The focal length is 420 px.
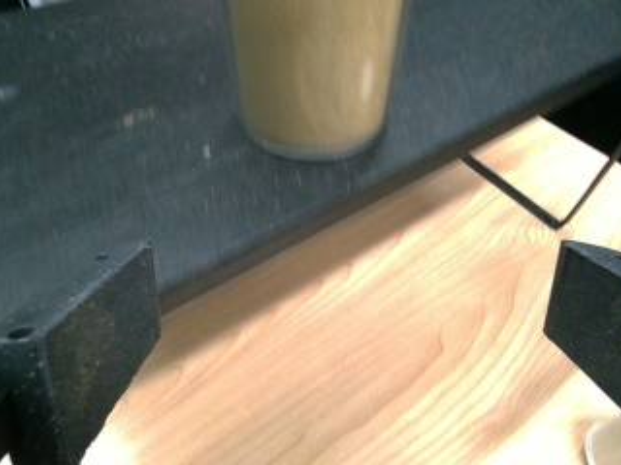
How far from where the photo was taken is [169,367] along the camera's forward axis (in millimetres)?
295

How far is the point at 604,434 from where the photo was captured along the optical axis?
0.27 metres

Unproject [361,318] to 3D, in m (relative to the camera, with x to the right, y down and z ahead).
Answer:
(0.040, 0.067, 0.325)

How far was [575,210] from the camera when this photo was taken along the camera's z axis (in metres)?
0.40

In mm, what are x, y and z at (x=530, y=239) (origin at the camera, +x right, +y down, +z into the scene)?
(200, 6, 381)

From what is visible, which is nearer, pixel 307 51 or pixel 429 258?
pixel 307 51

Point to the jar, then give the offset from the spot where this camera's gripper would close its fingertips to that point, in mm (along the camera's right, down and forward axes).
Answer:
(315, 74), offset (-7, -81, 83)

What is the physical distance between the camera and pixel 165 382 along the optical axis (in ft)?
0.94

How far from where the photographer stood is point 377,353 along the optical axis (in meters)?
0.31

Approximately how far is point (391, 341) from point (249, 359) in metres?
0.10

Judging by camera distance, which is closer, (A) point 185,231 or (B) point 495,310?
(A) point 185,231

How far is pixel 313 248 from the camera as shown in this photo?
367 mm

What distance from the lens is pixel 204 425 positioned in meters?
0.27

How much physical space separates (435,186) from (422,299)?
0.437 feet

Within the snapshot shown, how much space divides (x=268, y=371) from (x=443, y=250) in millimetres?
182

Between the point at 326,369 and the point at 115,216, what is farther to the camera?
the point at 326,369

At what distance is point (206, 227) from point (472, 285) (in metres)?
0.24

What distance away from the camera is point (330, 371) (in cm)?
29.9
